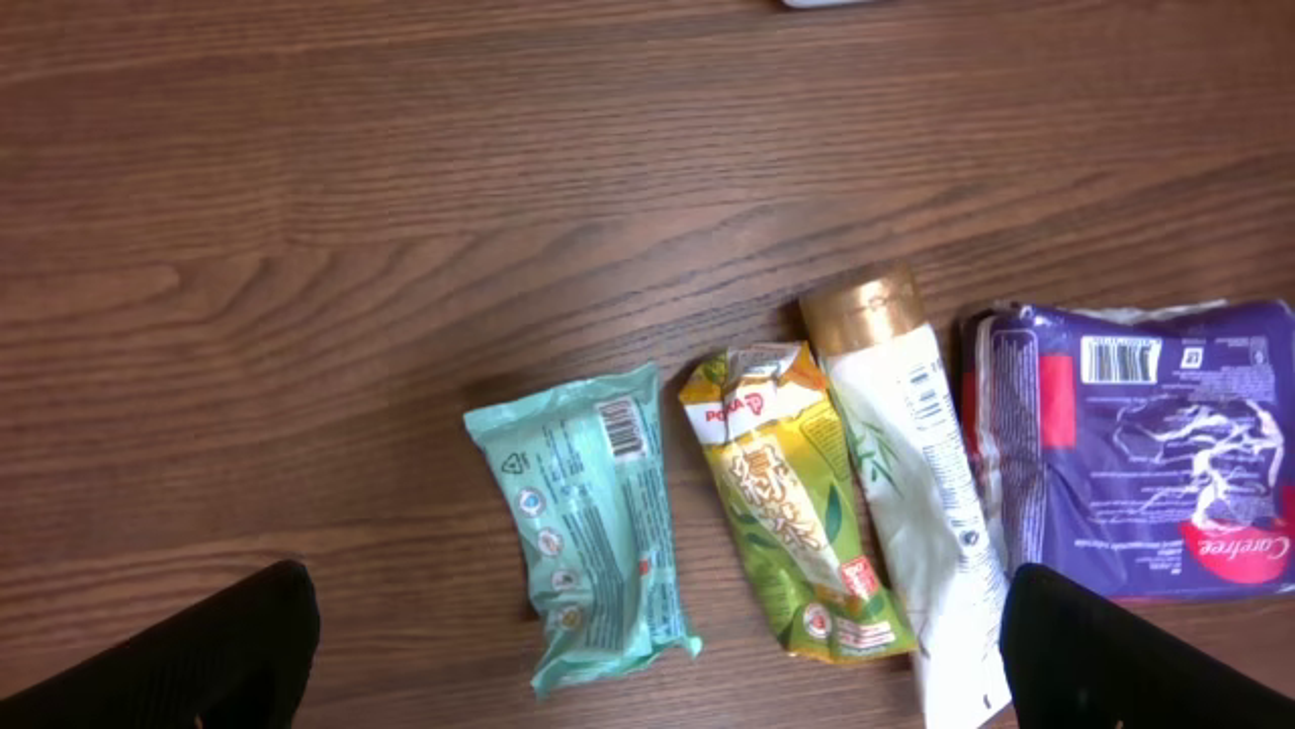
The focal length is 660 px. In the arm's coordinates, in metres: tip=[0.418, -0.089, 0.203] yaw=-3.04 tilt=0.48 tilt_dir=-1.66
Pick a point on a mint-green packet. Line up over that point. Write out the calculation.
Mint-green packet: pixel (569, 442)
Going straight down, the gripper lands at: (605, 455)
Gap right in the picture: about -0.015 m
Gap up in the picture: about 0.006 m
Picture right, in the arm's axes = (cos(yaw), sin(yaw)) = (cos(-3.04), sin(-3.04)) = (-0.995, -0.101)
Picture up, in the arm's axes = (-sin(yaw), cos(yaw)) = (0.101, -0.995)
Move = gap right * picture right + gap up * picture up = -0.015 * (-0.995, -0.101) + 0.006 * (0.101, -0.995) = (0.016, -0.004) m
New position = tip + move = (0.418, -0.089) + (0.016, -0.004) = (0.434, -0.093) m
Length of the move = sqrt(0.016^2 + (-0.004)^2) = 0.016 m
Already lined up (within 0.02 m)? 0.016 < 0.02, so yes
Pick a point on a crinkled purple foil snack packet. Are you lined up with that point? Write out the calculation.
Crinkled purple foil snack packet: pixel (1130, 403)
Going straight down, the gripper lands at: (605, 455)
Gap right in the picture: about 0.212 m
Gap up in the picture: about 0.025 m
Picture right, in the arm's axes = (cos(yaw), sin(yaw)) = (cos(-3.04), sin(-3.04)) = (-0.995, -0.101)
Picture up, in the arm's axes = (-sin(yaw), cos(yaw)) = (0.101, -0.995)
Move = gap right * picture right + gap up * picture up = 0.212 * (-0.995, -0.101) + 0.025 * (0.101, -0.995) = (-0.208, -0.046) m
New position = tip + move = (0.418, -0.089) + (-0.208, -0.046) = (0.210, -0.135) m
Length of the move = sqrt((-0.208)^2 + (-0.046)^2) = 0.213 m
Lined up (within 0.02 m)? 0.213 >= 0.02, so no
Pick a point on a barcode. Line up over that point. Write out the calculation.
Barcode: pixel (1121, 357)
Going straight down, the gripper lands at: (605, 455)
Gap right in the picture: about 0.209 m
Gap up in the picture: about 0.044 m
Picture right, in the arm's axes = (cos(yaw), sin(yaw)) = (cos(-3.04), sin(-3.04)) = (-0.995, -0.101)
Picture up, in the arm's axes = (-sin(yaw), cos(yaw)) = (0.101, -0.995)
Move = gap right * picture right + gap up * picture up = 0.209 * (-0.995, -0.101) + 0.044 * (0.101, -0.995) = (-0.204, -0.065) m
New position = tip + move = (0.418, -0.089) + (-0.204, -0.065) = (0.214, -0.154) m
Length of the move = sqrt((-0.204)^2 + (-0.065)^2) = 0.214 m
Already lined up (within 0.02 m)? 0.214 >= 0.02, so no
